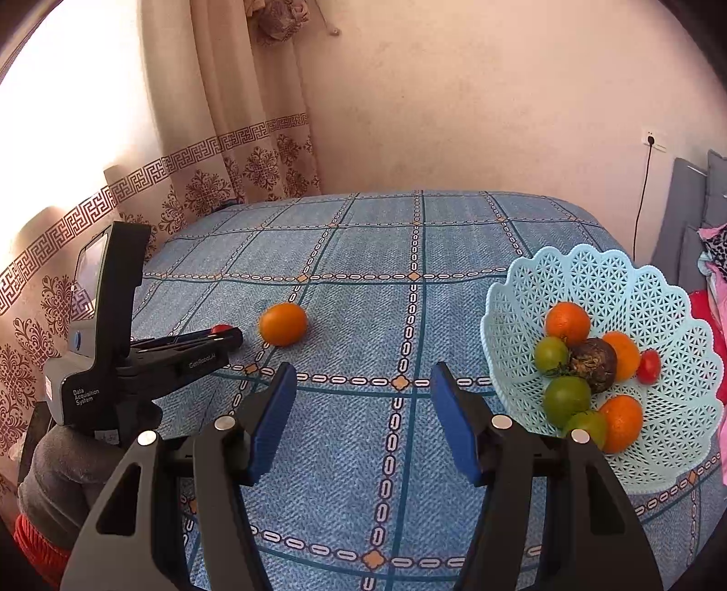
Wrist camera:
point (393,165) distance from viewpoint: 1.042 metres
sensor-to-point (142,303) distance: 0.325 metres
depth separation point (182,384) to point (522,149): 0.716 metres
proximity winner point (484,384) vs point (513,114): Point (484,384)
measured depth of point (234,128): 0.642 metres
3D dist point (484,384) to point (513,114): 1.059 metres
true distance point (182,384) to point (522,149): 1.186 metres
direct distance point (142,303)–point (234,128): 0.586 metres
